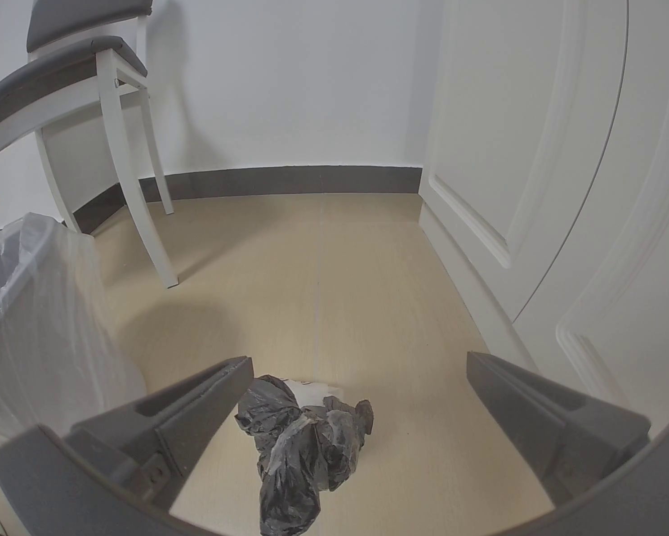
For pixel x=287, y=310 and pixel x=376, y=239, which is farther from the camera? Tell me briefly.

Of pixel x=287, y=310 and pixel x=376, y=239, the camera is farther from pixel x=376, y=239.

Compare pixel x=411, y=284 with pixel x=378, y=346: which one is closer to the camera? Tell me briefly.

Of pixel x=411, y=284 and pixel x=378, y=346, the shallower in depth is pixel x=378, y=346.

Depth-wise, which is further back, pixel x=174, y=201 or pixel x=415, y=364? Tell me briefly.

Checking pixel x=174, y=201 against pixel x=415, y=364, the farther from the camera turns out to be pixel x=174, y=201.

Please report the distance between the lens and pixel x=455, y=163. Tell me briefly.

Pixel x=455, y=163 lies at roughly 34.5 cm from the camera.

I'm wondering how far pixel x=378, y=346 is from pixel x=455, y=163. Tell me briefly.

The straight-line distance between pixel x=455, y=163 and pixel x=378, y=346 is 32.9 cm.

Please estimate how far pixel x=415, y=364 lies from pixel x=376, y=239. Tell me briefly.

Between pixel x=415, y=364 and pixel x=376, y=239, the distance is 31.1 cm.

